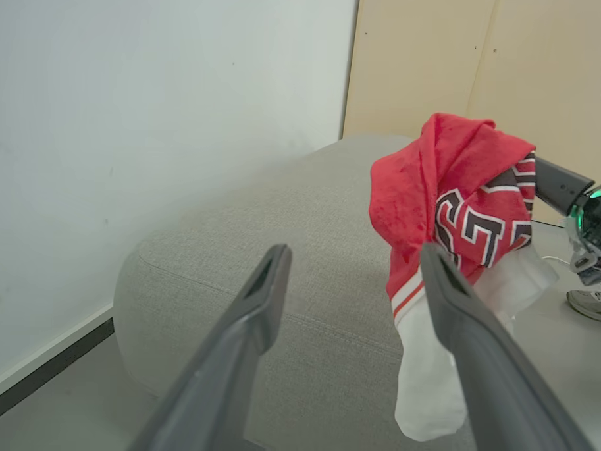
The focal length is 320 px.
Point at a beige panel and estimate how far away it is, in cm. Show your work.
Pixel: (425, 50)
Opposite edges: (353, 48), (478, 63)
Apparent size = √((478 − 353)² + (63 − 48)²) = 126 px
True size ≈ 52.2 cm
Distance from the camera = focal length × true size / apparent size = 320 × 52.2 / 126 = 132.6 cm
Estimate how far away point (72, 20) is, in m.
0.465
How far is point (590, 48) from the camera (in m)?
1.156
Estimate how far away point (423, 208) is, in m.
0.212
